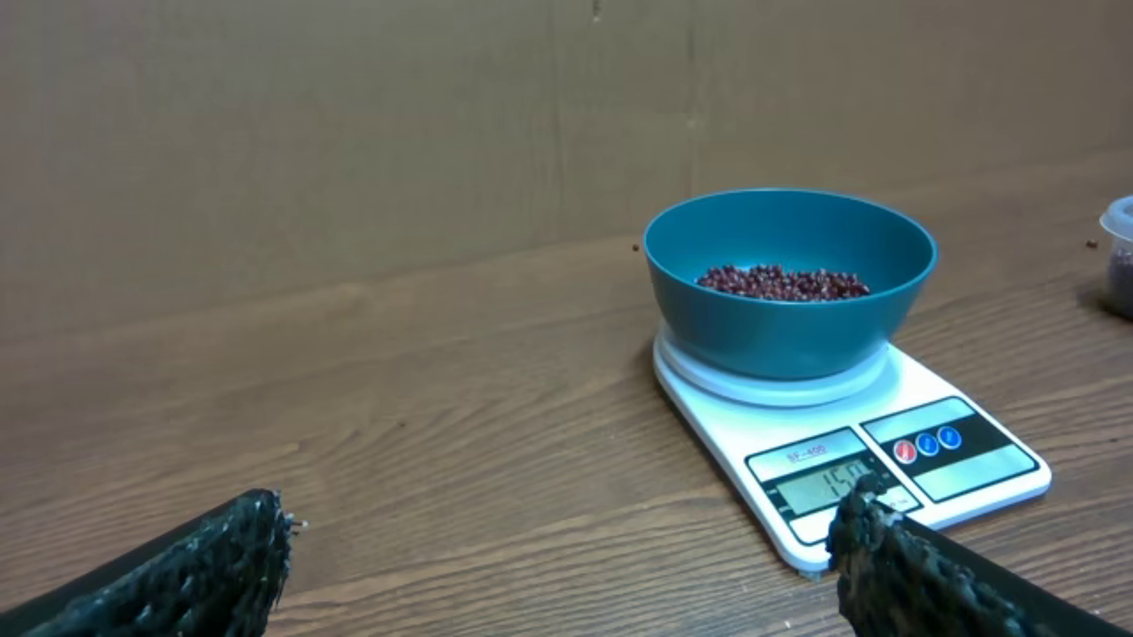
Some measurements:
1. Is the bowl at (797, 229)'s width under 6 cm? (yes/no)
no
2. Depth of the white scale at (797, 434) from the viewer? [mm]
about 314 mm
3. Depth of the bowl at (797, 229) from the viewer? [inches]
about 16 in
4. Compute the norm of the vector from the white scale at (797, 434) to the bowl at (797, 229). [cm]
about 17 cm
